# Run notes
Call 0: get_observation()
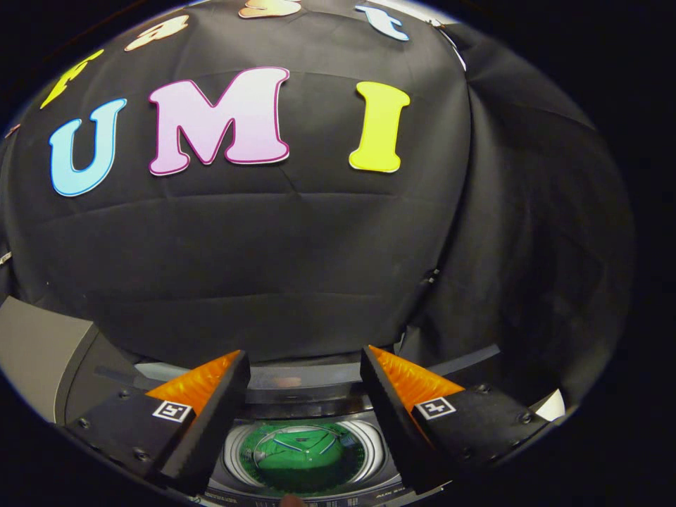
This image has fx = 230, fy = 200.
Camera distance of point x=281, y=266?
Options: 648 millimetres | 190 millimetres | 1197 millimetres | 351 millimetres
648 millimetres

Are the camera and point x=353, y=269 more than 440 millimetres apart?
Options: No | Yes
Yes

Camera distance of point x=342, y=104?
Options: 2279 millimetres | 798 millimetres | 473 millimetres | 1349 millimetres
473 millimetres

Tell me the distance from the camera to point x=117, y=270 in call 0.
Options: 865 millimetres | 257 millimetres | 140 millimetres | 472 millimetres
472 millimetres

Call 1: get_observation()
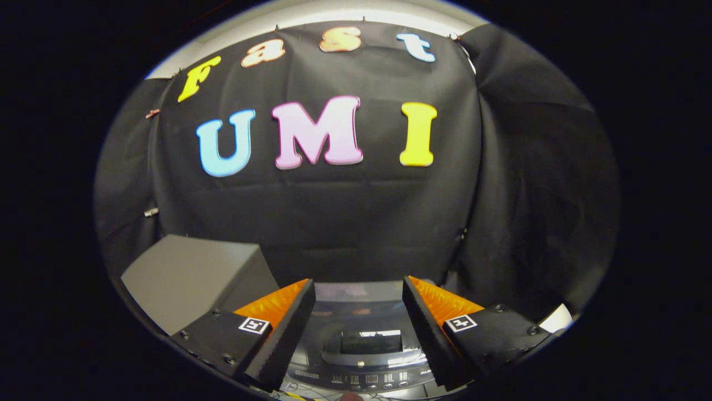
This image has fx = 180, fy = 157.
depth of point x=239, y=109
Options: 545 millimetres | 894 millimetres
545 millimetres

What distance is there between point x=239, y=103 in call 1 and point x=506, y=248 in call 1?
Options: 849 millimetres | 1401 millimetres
1401 millimetres

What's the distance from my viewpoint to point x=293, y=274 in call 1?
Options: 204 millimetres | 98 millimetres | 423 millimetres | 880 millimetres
880 millimetres

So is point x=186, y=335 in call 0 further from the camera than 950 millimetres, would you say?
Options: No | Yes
No

